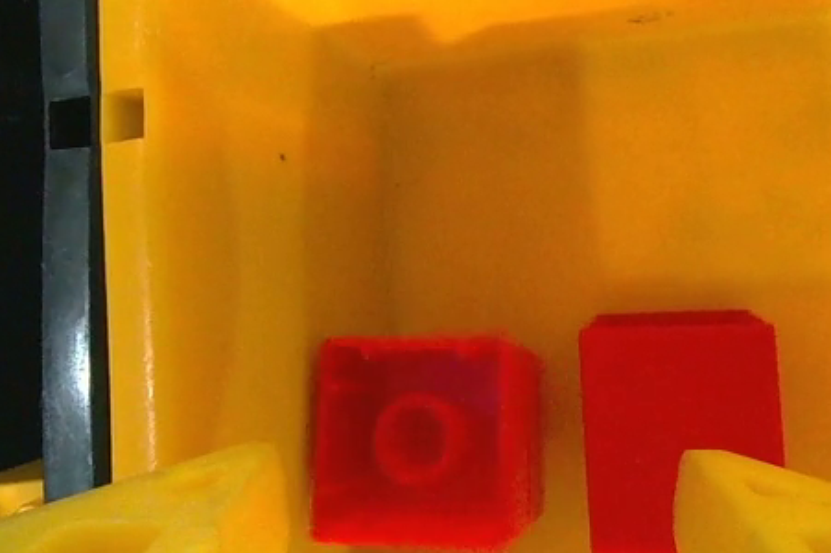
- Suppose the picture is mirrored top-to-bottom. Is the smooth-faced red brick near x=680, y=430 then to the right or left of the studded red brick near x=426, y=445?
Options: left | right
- right
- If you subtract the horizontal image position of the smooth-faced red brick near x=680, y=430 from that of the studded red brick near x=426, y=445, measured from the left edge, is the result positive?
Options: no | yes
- no
